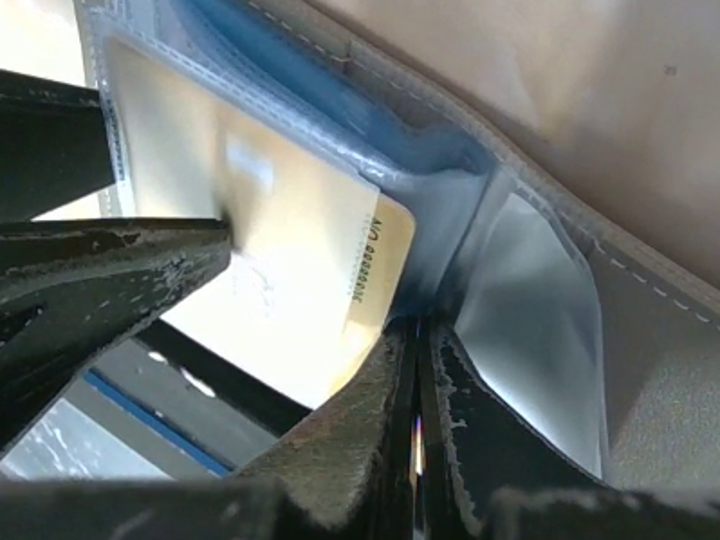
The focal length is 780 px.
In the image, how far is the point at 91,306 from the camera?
121 mm

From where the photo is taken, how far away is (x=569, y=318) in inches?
4.50

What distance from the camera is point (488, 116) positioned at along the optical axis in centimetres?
10.5

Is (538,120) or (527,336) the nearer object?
(538,120)

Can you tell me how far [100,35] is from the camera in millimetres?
134

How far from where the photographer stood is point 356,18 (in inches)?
4.22

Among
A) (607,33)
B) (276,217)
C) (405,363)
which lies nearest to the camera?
(607,33)

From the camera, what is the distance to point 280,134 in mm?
121

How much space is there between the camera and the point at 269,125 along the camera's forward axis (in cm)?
12.1

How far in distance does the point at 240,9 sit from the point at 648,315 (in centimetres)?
7.2

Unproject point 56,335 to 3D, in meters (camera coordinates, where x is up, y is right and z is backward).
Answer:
(-0.009, -0.045, -0.122)

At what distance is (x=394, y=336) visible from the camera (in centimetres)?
12.9

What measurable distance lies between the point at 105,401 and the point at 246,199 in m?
0.231

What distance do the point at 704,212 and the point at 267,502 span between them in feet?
0.251

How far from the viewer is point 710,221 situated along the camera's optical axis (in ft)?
0.307

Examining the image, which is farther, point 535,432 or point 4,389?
point 4,389

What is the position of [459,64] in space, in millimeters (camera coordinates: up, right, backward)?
(27, 13, -102)

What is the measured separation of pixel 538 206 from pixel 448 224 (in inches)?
0.62

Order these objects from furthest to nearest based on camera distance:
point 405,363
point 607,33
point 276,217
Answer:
point 276,217, point 405,363, point 607,33

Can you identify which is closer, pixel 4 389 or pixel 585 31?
pixel 585 31

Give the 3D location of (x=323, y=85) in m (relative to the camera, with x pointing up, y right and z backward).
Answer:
(0.026, -0.005, -0.110)

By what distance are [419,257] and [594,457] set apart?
0.046 metres
